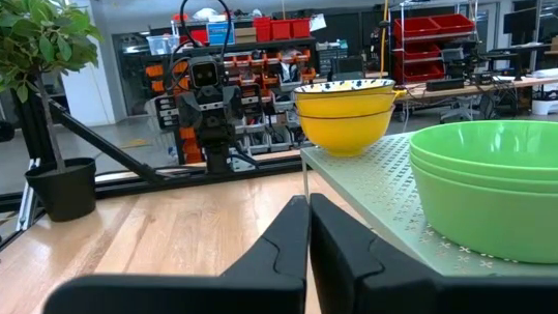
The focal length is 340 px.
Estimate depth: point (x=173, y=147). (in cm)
approx. 315.2 centimetres
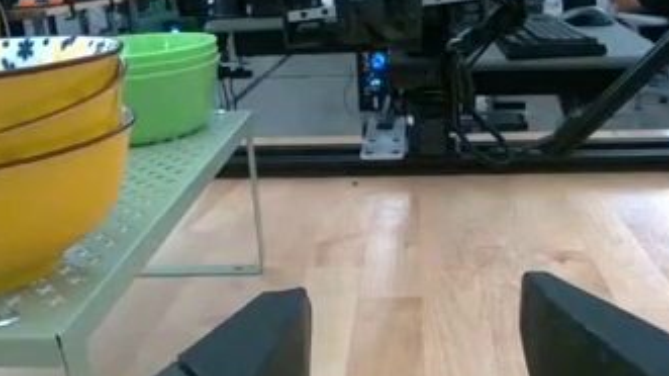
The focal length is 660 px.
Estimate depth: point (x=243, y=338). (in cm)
approx. 8.1 centimetres
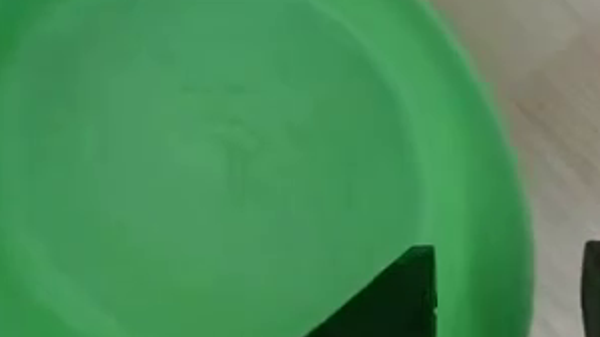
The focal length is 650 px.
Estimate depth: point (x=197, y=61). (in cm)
approx. 13.1 centimetres
